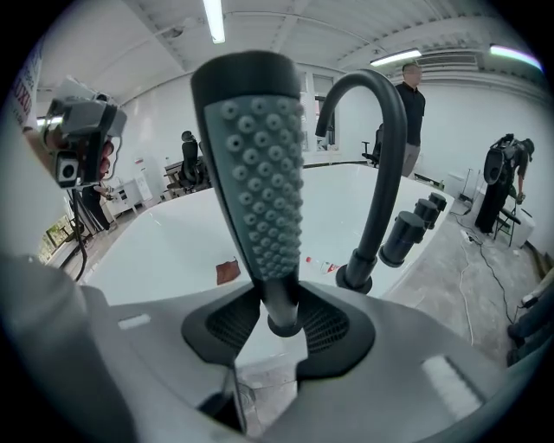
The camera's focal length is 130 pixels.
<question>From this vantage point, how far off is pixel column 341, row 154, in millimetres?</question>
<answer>3352 mm</answer>
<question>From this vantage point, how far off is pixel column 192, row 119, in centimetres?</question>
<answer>210.7 cm</answer>
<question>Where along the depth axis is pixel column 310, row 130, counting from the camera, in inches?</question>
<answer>118.8 in</answer>
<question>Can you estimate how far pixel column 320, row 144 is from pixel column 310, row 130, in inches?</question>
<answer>19.9 in</answer>
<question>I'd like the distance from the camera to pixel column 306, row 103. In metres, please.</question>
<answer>2.636 m</answer>
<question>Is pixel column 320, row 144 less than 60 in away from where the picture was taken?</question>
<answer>No</answer>
